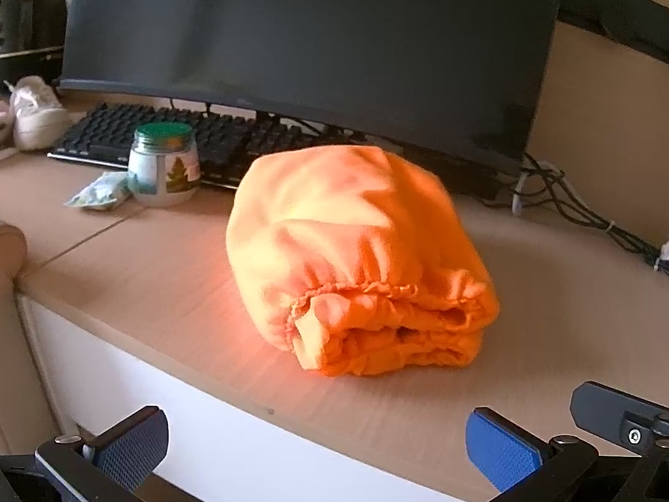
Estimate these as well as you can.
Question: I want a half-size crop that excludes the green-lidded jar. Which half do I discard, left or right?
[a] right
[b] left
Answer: [b]

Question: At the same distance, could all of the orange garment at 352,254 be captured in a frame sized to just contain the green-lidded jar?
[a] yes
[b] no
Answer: [b]

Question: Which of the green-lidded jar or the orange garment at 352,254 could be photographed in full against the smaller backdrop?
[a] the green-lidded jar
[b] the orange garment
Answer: [a]

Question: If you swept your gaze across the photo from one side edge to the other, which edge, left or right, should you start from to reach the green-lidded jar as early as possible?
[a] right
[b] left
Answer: [b]

